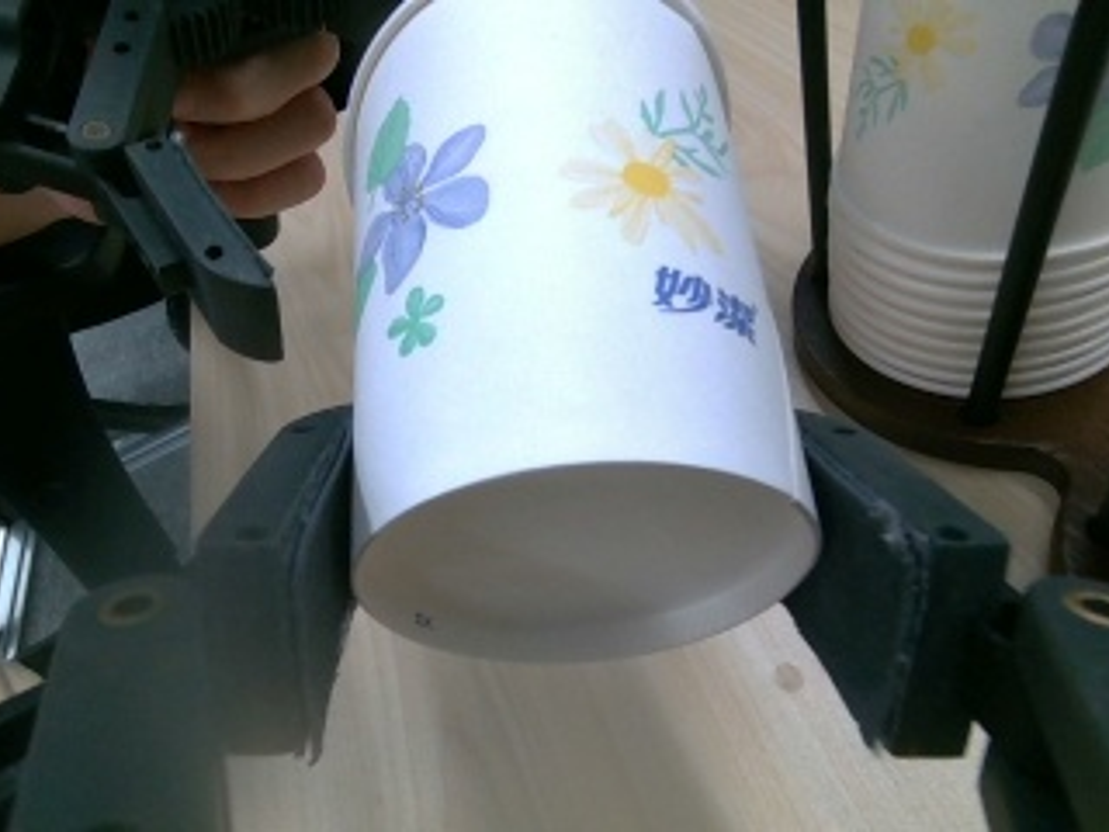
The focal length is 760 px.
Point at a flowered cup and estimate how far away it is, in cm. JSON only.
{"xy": [587, 511], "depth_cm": 6.7}
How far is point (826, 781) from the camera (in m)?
0.156
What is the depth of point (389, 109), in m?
0.087
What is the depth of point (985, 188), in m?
0.148
